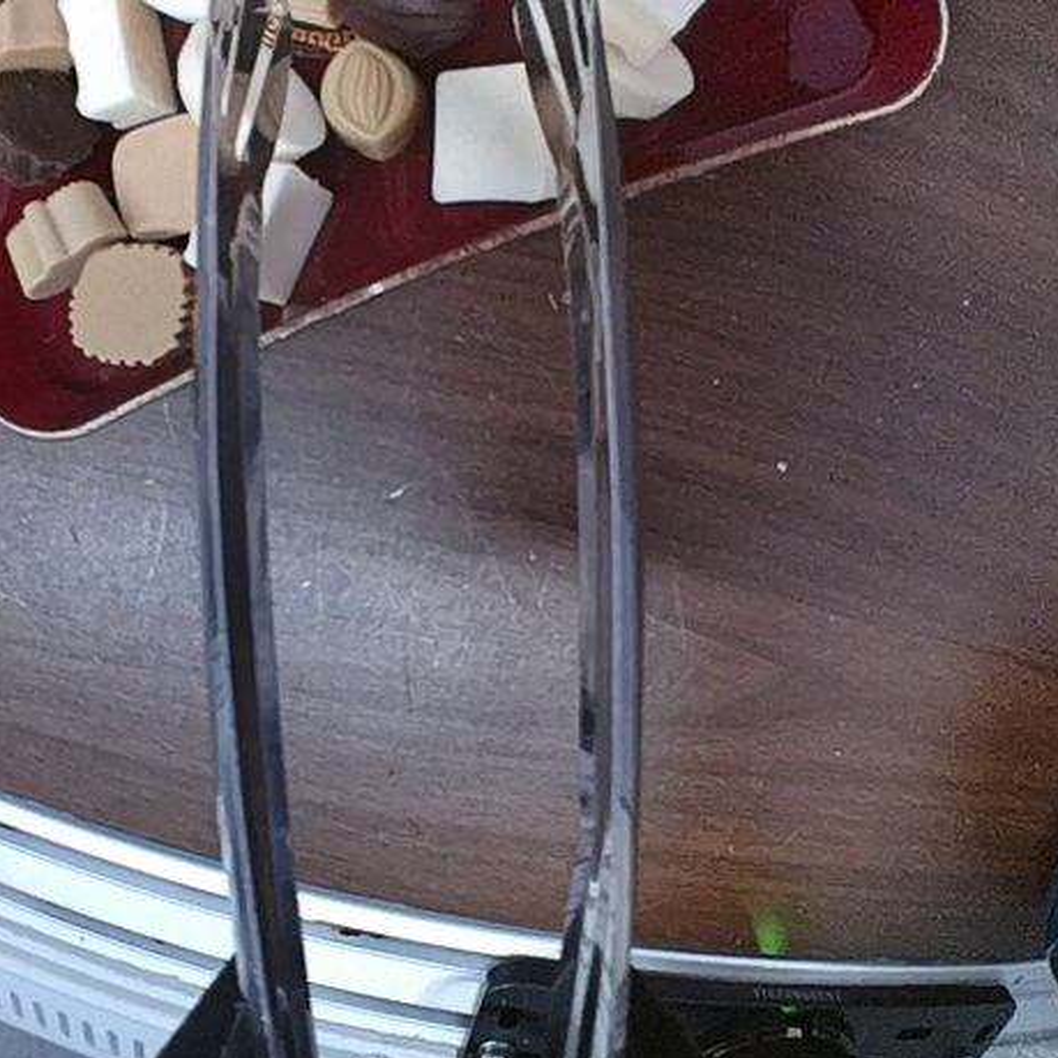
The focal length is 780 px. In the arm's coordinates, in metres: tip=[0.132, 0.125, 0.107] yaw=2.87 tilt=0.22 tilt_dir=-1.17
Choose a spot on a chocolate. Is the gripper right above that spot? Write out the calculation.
Chocolate: pixel (416, 28)
Spot straight below the gripper: (482, 674)
Offset right in the image ≈ -0.009 m
Offset up in the image ≈ 0.145 m
Image right, in the arm's axes = (cos(yaw), sin(yaw)) = (cos(2.87), sin(2.87)) = (-0.963, 0.268)
Image up, in the arm's axes = (-sin(yaw), cos(yaw)) = (-0.268, -0.963)
Move = offset right × image right + offset up × image up = -0.009 × (-0.963, 0.268) + 0.145 × (-0.268, -0.963) = (-0.030, -0.142) m
Goal = tip + move = (0.132, 0.125) + (-0.030, -0.142) = (0.102, -0.017) m
Length of the move = √((-0.030)² + (-0.142)²) = 0.145 m
Lined up (within 0.02 m)? 0.145 ≥ 0.02, so no
